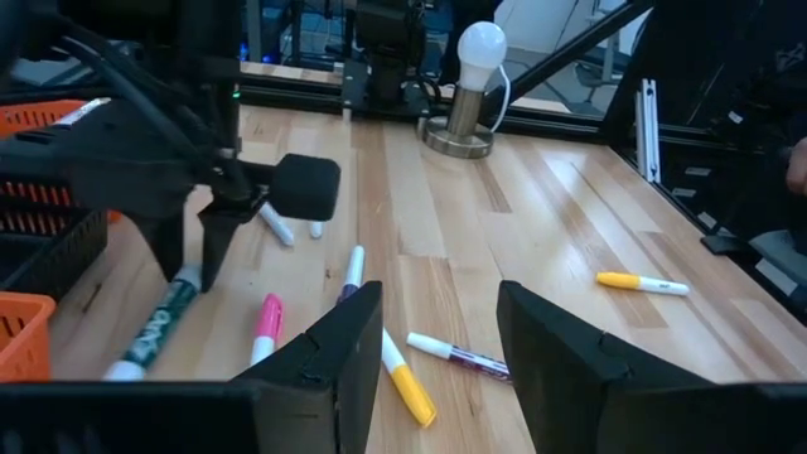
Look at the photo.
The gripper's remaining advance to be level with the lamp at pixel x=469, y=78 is 43.9 cm.
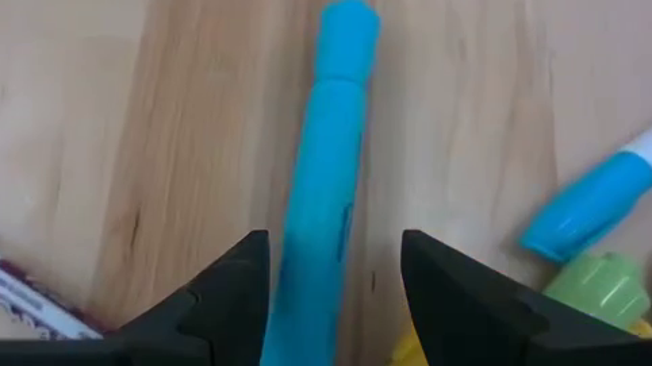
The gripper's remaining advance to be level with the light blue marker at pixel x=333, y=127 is 1.9 cm.
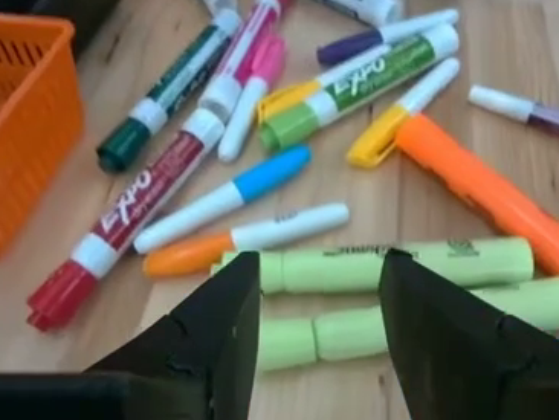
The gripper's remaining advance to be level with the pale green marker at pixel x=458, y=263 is 6.5 cm.
